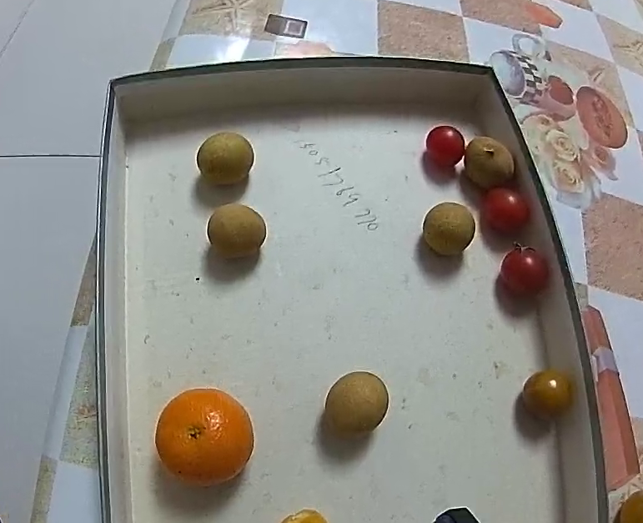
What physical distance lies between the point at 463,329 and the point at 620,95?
24.6 cm

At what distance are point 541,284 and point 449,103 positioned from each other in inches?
4.79

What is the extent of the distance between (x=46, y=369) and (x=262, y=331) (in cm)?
71.5

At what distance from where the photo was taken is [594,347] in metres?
0.25

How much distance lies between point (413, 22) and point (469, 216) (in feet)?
0.56

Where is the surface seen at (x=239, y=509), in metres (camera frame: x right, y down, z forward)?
(-0.032, 0.104, 0.197)

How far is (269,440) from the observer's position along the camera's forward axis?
0.21 metres

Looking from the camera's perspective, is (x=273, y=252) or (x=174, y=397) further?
(x=273, y=252)

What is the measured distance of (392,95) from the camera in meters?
0.29

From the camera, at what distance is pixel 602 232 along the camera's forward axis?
10.93 inches

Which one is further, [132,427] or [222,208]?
[222,208]

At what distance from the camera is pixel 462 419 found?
8.78 inches

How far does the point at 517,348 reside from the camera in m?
0.24

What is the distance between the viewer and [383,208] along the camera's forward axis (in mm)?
261

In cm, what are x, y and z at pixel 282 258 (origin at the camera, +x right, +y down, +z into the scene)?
(-1.8, -0.2, 24.4)

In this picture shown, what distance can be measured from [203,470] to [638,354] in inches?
9.43

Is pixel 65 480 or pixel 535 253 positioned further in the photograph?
pixel 535 253

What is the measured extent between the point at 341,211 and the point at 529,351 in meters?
0.12

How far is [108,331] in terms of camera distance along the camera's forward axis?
0.20 meters

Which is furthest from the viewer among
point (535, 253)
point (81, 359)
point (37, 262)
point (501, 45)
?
point (37, 262)

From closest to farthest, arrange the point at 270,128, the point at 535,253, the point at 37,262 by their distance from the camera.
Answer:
the point at 535,253 → the point at 270,128 → the point at 37,262

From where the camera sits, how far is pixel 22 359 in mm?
776

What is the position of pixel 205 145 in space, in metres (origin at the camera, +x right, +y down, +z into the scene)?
(-0.054, -0.057, 0.241)
